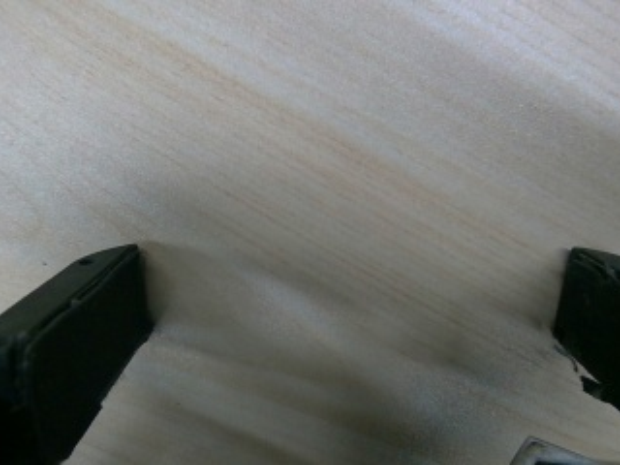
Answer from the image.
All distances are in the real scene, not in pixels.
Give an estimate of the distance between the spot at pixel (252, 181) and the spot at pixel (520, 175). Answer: 5.7 cm.
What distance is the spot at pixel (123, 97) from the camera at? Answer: 8.6 cm.
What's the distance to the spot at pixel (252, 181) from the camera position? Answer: 9.0 cm.
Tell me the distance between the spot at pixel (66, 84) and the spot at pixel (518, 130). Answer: 9.4 cm.
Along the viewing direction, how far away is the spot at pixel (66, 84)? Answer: 8.6 cm.
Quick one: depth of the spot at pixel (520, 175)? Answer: 8.9 cm.
